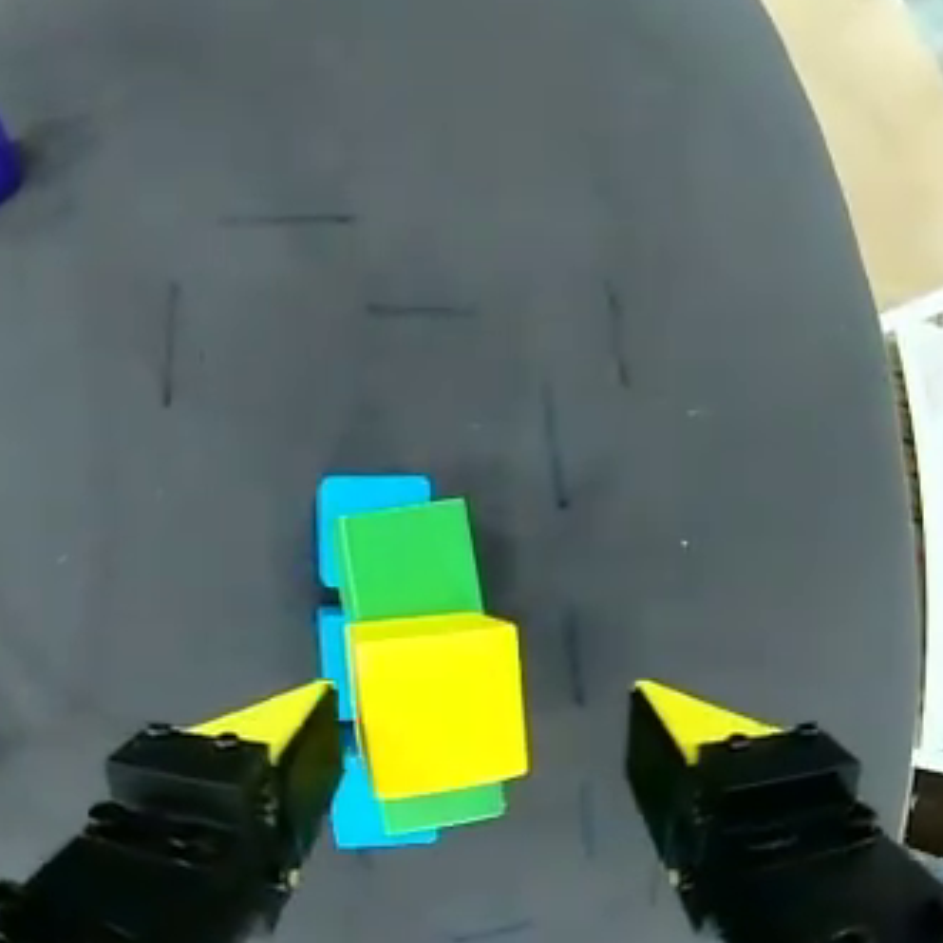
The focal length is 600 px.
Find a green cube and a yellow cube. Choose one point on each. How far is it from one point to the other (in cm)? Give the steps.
Green cube: pixel (408, 559), depth ≈ 13.2 cm
Yellow cube: pixel (440, 702), depth ≈ 10.1 cm
Gap in the image plane ≈ 2.3 cm
Depth gap = 13.2 − 10.1 = 3.1 cm
Total distance = √(gap in the image plane² + depth gap²) = √(2.3² + 3.1²) = 3.9 cm
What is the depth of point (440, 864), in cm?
17.7
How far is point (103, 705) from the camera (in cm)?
15.0
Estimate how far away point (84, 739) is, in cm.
14.5
